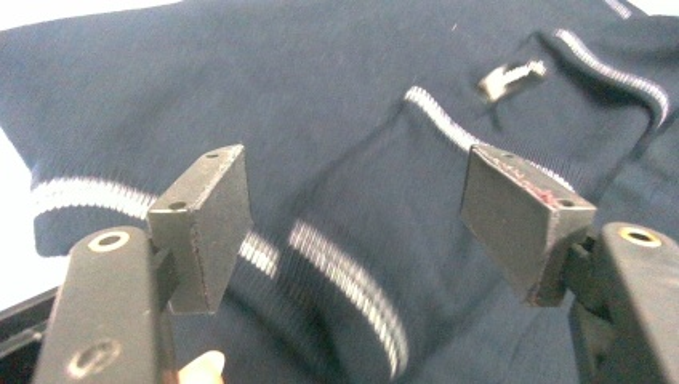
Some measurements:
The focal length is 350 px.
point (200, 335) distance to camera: 12 centimetres.
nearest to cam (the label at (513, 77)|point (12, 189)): Point (12, 189).
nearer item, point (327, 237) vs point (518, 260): Point (518, 260).
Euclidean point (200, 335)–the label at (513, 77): 24 centimetres.
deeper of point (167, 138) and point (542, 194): Point (167, 138).
